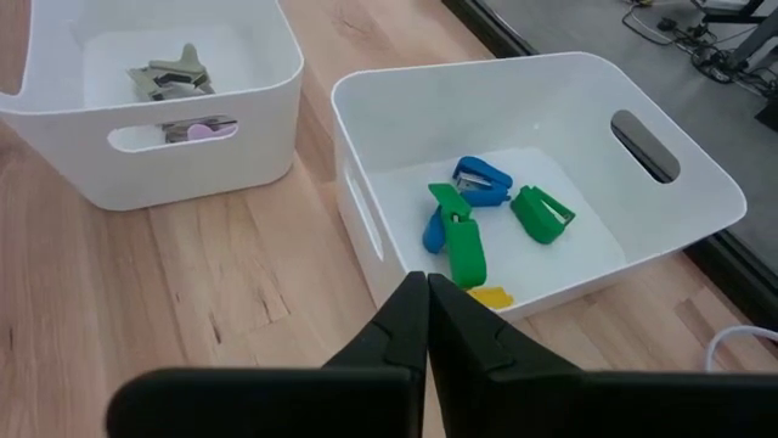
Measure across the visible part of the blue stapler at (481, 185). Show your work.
Physical size ≈ 4.0 cm
Edges: (455, 170), (506, 200)
Size in pixels = √((506 - 455)² + (200 - 170)²) = 59 px
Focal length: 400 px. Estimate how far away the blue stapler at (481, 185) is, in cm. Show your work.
Depth = focal length · physical size / size in pixels = 400 · 4.0 / 59 = 27.1 cm
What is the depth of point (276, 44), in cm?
24.9
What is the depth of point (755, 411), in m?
0.04
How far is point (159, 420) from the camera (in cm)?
3.6
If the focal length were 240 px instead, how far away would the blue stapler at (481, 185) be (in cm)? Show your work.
Depth = focal length · physical size / size in pixels = 240 · 4.0 / 59 = 16.3 cm
